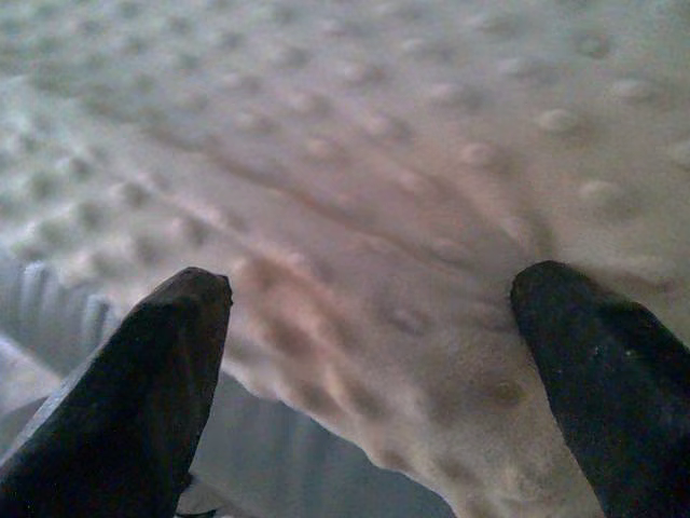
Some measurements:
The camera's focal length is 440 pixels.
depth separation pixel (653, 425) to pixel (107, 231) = 3 inches
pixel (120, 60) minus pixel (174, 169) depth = 1 inch
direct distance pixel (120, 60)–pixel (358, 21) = 4 inches
